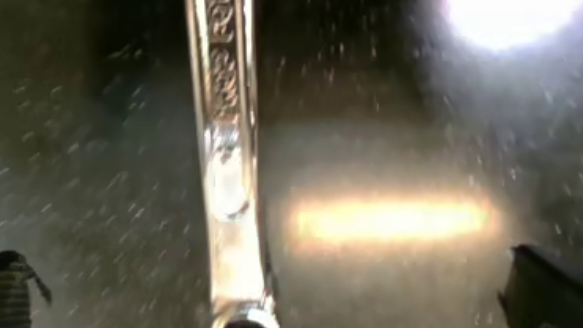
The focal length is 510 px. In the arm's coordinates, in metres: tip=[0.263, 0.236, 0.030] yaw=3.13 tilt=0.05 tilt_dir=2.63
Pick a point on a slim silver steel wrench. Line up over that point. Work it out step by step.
Slim silver steel wrench: pixel (223, 93)
Going straight down, the gripper lands at: (257, 201)
Offset right in the image ≈ -0.006 m
Offset up in the image ≈ 0.028 m
Image right, in the arm's axes = (cos(yaw), sin(yaw)) = (cos(3.13), sin(3.13)) = (-1.000, 0.012)
Image up, in the arm's axes = (-sin(yaw), cos(yaw)) = (-0.012, -1.000)
Move = offset right × image right + offset up × image up = -0.006 × (-1.000, 0.012) + 0.028 × (-0.012, -1.000) = (0.006, -0.028) m
Goal = tip + move = (0.263, 0.236) + (0.006, -0.028) = (0.269, 0.208) m
Distance to move = √(0.006² + (-0.028)²) = 0.029 m
Lined up before moving (within 0.02 m)? 0.029 ≥ 0.02, so no
